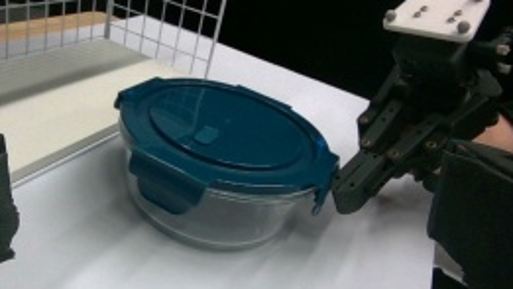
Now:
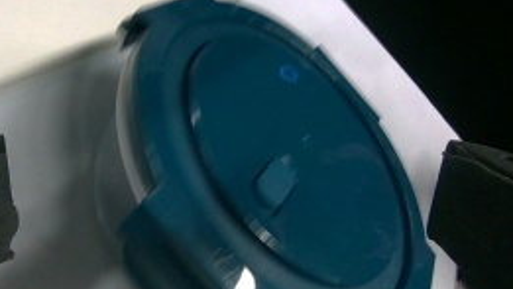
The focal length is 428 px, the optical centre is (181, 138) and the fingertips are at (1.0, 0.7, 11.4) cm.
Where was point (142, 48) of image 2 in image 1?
[124, 105]
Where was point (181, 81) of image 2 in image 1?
[147, 113]
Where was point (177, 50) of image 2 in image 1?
[143, 103]
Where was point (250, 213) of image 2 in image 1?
[195, 148]
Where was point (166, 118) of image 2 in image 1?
[142, 126]
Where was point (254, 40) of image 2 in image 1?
[186, 89]
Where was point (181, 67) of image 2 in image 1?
[146, 109]
